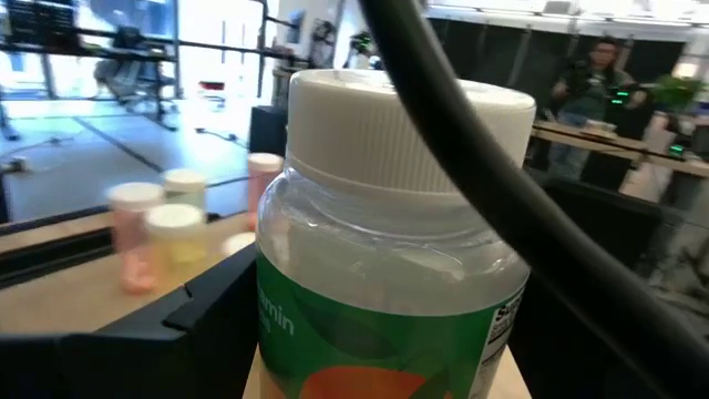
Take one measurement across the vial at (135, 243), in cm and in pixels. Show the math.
Actual size ≈ 6.4 cm
Opposite edges: (135, 183), (135, 293)
Size in pixels = 293 - 183 = 110 px
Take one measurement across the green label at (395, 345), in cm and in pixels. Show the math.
Actual size ≈ 4.9 cm
Opposite edges: (261, 326), (498, 360)
Size in pixels = √((498 - 261)² + (360 - 326)²) = 239 px
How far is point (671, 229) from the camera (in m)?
2.144
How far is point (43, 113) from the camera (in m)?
3.587
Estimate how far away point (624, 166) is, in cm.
261.2
